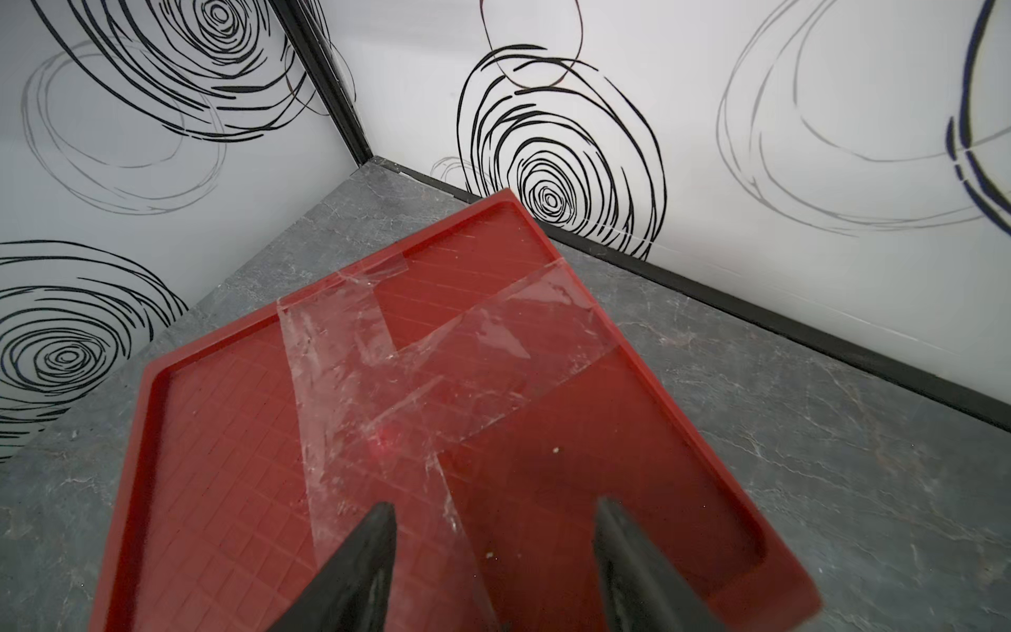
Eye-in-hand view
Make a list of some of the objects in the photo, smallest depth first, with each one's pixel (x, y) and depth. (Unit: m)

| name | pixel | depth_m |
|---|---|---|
| red plastic tray | [211, 527] | 0.123 |
| clear plastic strip | [375, 416] | 0.134 |

